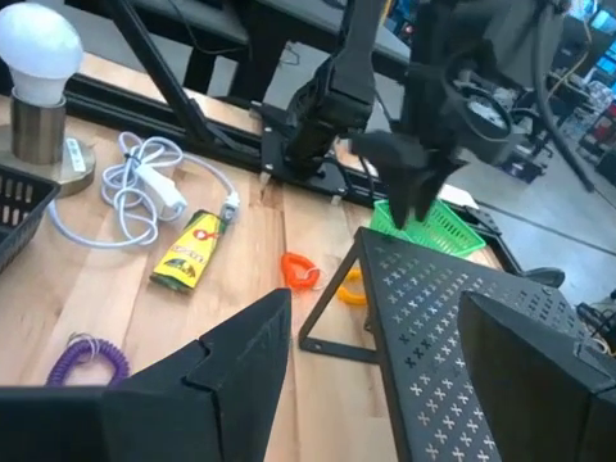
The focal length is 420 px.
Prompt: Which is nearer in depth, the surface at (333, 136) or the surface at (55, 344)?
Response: surface at (55, 344)

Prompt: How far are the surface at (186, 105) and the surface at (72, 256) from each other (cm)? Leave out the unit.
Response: 23.5

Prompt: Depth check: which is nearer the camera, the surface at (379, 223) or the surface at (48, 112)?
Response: surface at (48, 112)

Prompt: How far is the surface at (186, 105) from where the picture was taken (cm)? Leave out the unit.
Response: 52.0

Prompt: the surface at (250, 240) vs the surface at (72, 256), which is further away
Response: surface at (250, 240)

